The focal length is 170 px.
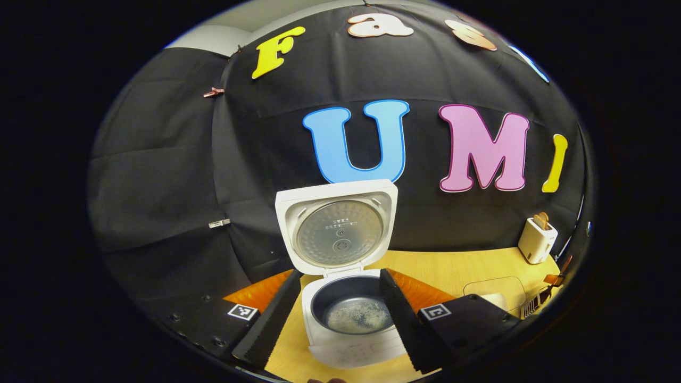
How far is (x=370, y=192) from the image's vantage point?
33.3 centimetres

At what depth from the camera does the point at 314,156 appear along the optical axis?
0.589 meters

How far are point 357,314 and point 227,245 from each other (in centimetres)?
68.7

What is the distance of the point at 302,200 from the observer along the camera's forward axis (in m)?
0.297

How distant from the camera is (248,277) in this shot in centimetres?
74.3

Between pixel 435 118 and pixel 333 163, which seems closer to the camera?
pixel 435 118

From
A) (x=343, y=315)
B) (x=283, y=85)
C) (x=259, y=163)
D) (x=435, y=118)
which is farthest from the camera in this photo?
(x=259, y=163)

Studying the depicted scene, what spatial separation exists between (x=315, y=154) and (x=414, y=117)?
1.179 ft

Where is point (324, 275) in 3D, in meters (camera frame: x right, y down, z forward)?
(-0.038, 0.238, 0.400)

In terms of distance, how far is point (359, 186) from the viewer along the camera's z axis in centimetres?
33.3

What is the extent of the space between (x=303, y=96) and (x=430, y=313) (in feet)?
2.184

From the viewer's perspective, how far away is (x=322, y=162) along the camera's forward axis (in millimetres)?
584

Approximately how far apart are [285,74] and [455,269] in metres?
1.109

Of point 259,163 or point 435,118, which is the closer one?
point 435,118

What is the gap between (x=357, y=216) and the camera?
14.00 inches

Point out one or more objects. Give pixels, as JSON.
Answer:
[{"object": "white rice cooker", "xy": [351, 340]}]

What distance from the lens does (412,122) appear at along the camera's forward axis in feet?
1.404

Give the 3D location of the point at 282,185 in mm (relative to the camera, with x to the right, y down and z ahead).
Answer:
(-244, -46, 706)
